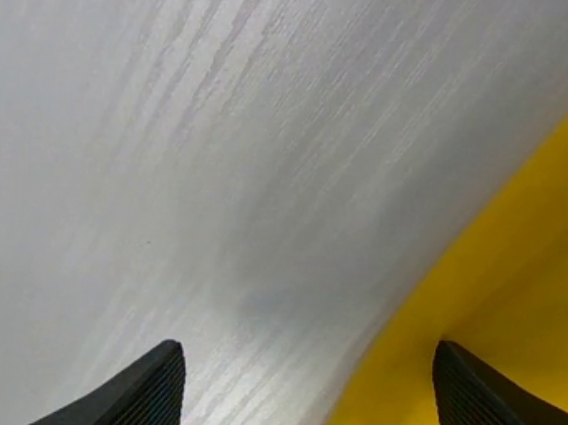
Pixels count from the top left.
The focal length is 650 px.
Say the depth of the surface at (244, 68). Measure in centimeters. Approx. 13.8 cm.
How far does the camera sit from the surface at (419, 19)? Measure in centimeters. Approx. 12.2 cm.
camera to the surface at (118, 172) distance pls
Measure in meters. Approx. 0.158 m.
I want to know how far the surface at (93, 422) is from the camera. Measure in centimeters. Approx. 9.7 cm.
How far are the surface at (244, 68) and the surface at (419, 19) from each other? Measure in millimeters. Approx. 37 mm.
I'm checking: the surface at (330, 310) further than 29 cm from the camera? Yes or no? No.
